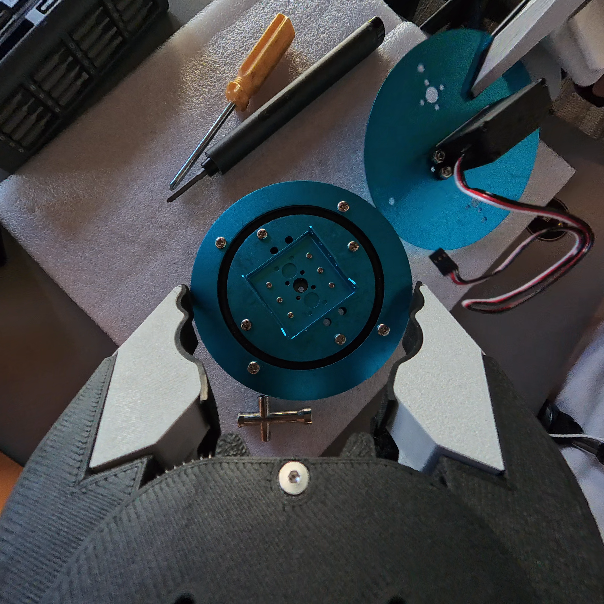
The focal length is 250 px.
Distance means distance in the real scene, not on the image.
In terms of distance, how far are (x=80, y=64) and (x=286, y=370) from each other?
24.1 cm

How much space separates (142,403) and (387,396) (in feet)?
0.222

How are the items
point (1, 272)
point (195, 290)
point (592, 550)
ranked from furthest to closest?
point (1, 272), point (195, 290), point (592, 550)

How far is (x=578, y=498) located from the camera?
1.98 inches

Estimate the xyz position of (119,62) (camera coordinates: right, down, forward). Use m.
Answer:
(-0.133, -0.175, 0.185)

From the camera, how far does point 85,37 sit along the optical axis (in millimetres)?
163

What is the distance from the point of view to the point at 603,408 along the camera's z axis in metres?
0.168

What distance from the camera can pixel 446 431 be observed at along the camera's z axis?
6.2 centimetres

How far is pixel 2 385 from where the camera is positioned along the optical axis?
163 millimetres

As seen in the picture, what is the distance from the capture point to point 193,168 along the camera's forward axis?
0.179 metres

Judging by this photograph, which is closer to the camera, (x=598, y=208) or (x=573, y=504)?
(x=573, y=504)

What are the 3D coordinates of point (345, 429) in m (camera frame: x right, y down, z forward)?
(0.028, 0.084, 0.167)

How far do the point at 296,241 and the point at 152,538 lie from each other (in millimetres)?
119

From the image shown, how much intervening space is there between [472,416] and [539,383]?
0.537 feet

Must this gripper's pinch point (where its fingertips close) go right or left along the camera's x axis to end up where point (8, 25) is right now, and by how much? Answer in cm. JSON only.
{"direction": "left", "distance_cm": 16.9}

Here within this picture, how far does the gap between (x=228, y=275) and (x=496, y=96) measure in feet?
0.626

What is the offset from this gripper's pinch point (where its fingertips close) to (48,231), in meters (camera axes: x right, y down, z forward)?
(-0.170, -0.034, 0.018)

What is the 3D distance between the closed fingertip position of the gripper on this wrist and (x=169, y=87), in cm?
17.3

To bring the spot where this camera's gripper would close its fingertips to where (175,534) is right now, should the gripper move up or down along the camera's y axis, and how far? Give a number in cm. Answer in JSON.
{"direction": "down", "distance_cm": 5.4}

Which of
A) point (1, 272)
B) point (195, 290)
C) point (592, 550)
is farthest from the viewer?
point (1, 272)

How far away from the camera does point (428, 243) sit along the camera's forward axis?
165 millimetres

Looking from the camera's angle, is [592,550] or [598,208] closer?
[592,550]

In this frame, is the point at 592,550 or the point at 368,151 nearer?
the point at 592,550

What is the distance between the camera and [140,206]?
0.175 meters

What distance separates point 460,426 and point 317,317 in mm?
80

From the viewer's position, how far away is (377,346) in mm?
133

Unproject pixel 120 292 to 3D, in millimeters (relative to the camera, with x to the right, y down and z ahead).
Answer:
(-121, -7, 169)
